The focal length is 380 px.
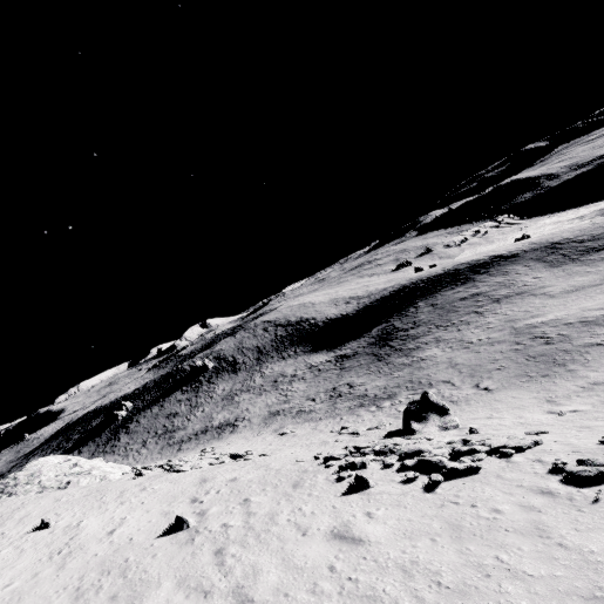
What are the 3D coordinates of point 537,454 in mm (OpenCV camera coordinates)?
(8236, 5318, 14191)

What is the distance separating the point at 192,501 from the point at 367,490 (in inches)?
310

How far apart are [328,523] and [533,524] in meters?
5.49

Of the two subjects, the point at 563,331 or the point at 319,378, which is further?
the point at 319,378

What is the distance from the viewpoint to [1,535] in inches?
666

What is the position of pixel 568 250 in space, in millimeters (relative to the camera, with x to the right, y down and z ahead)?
(41334, -8227, 60809)

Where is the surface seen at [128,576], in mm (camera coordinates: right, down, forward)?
(-5147, 8038, 11371)

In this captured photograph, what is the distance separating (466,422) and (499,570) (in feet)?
56.5

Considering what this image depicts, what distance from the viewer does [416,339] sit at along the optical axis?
5339 cm

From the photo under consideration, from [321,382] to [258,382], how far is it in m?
22.2

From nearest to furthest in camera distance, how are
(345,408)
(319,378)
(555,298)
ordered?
(345,408)
(555,298)
(319,378)

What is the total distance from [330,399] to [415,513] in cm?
3823

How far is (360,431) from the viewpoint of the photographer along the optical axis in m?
29.0

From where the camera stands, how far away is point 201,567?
11042 mm

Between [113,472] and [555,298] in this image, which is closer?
[113,472]

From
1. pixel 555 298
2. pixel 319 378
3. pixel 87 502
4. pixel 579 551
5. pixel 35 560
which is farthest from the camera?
pixel 319 378

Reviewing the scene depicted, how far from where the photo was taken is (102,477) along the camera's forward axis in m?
25.8

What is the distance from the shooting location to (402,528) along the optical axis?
11.0 m

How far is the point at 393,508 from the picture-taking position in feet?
40.4

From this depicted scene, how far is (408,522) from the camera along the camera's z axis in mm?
11221

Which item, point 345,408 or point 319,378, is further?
point 319,378

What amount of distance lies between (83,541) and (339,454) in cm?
1159

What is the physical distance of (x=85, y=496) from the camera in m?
21.1
